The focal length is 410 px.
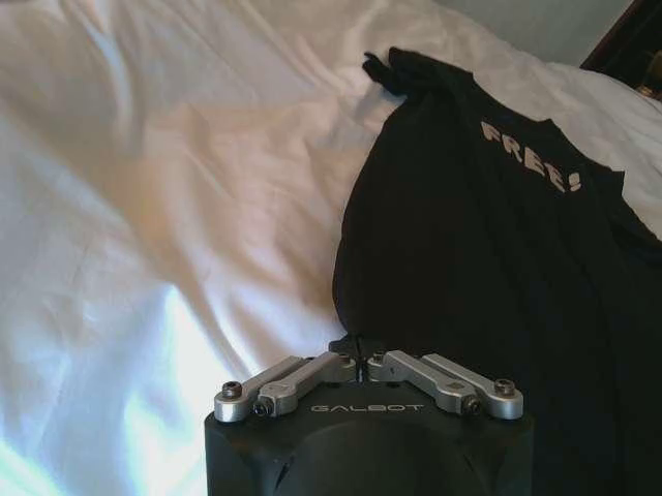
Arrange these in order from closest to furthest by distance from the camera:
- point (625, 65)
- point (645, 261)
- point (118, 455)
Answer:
1. point (118, 455)
2. point (645, 261)
3. point (625, 65)

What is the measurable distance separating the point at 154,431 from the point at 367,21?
0.758 metres

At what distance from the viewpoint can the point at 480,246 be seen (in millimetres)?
362

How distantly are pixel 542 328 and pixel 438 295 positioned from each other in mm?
92

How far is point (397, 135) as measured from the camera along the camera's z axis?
0.424m

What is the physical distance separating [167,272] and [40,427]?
0.301 ft

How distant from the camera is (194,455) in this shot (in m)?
0.199

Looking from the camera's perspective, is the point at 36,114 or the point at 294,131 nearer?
the point at 36,114

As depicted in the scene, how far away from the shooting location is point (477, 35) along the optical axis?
1223 millimetres

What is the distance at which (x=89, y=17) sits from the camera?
0.300m

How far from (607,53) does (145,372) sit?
398.2 centimetres

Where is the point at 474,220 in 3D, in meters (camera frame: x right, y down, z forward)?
(0.134, -0.031, 0.387)

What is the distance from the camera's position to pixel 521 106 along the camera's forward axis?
31.08 inches

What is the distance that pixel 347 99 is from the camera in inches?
17.01

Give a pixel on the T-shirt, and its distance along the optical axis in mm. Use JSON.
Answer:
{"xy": [497, 289], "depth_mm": 332}

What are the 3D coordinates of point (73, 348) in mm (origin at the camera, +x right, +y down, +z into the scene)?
(-119, 44, 185)

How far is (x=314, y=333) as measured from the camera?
9.28 inches

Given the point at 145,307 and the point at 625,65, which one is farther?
the point at 625,65
